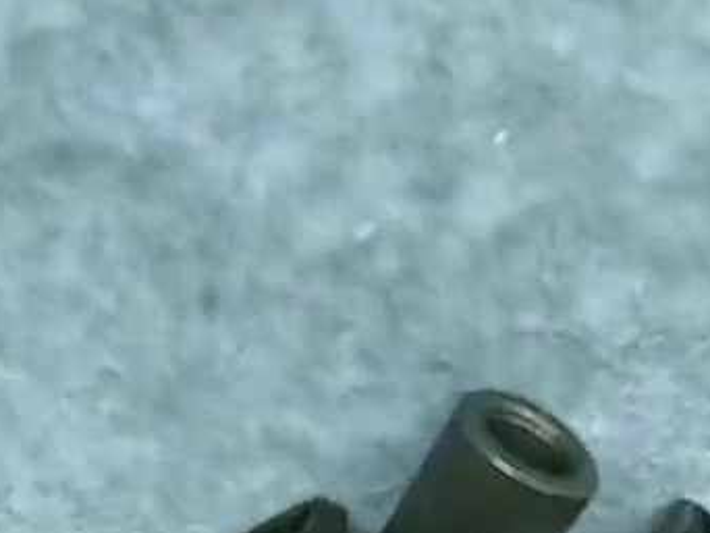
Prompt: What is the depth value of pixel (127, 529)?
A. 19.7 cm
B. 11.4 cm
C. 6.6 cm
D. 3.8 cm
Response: B.

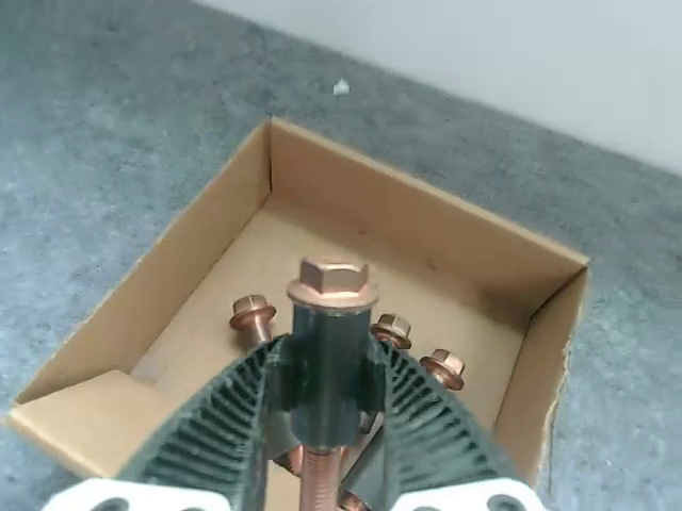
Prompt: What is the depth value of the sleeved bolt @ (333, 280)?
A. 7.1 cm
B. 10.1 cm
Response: B.

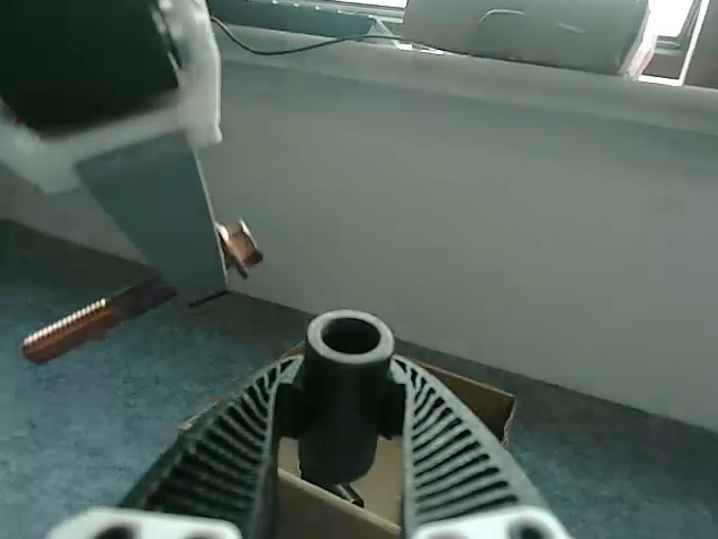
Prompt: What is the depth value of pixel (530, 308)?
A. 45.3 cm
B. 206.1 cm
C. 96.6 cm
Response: A.

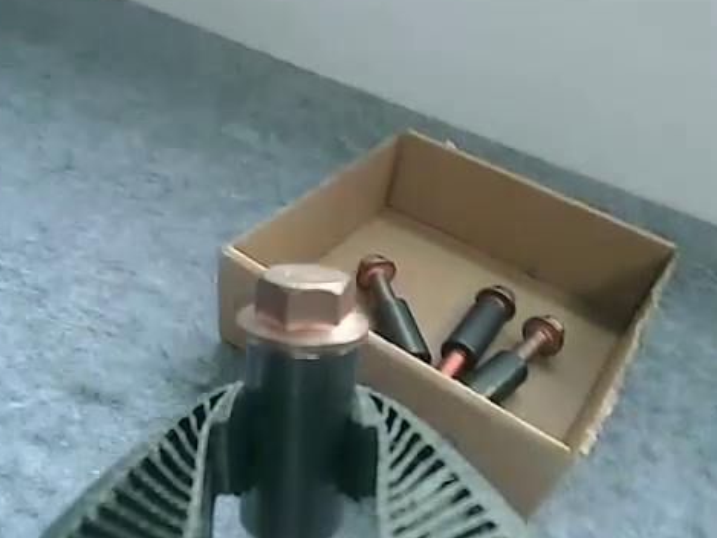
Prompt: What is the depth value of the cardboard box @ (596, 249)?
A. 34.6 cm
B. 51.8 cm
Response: A.

